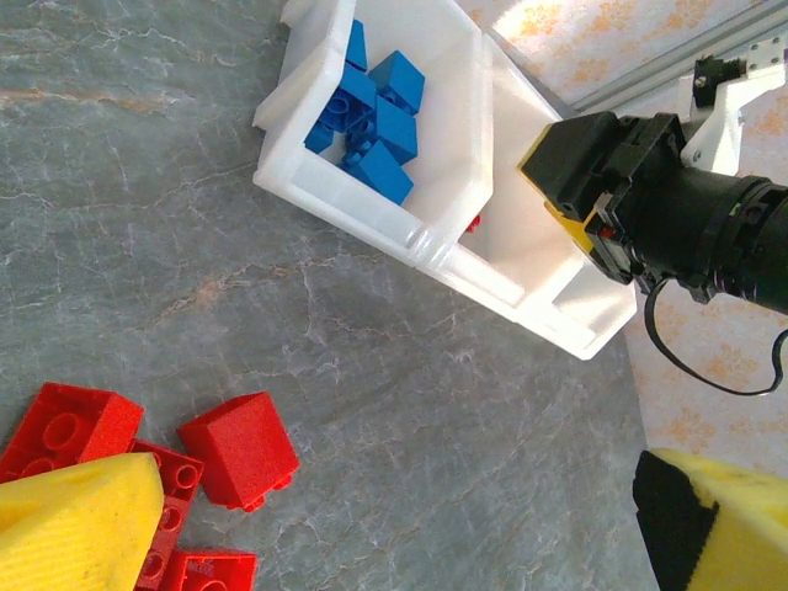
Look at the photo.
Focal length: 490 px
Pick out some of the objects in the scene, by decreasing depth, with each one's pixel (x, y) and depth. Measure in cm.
blue toy brick: [397, 79]; 34.4 cm
blue toy brick: [389, 124]; 32.3 cm
blue toy brick: [356, 57]; 31.7 cm
white plastic bin: [470, 222]; 31.2 cm
blue toy brick: [378, 169]; 30.5 cm
blue toy brick: [320, 137]; 29.4 cm
blue toy brick: [355, 99]; 28.1 cm
red toy brick: [246, 452]; 20.3 cm
red toy brick: [181, 475]; 19.6 cm
red toy brick: [65, 425]; 17.0 cm

